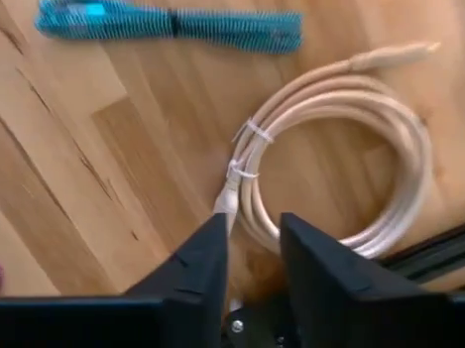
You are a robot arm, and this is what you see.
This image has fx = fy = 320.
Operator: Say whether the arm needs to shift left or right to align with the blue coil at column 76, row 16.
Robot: Left!
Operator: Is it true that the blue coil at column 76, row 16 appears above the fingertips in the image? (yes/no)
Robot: Yes.
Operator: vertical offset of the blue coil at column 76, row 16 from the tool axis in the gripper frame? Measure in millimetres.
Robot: Shift 77 millimetres up to line up.
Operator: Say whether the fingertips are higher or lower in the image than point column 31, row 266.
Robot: The fingertips are higher in the image.
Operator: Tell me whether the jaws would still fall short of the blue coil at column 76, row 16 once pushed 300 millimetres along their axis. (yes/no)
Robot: No
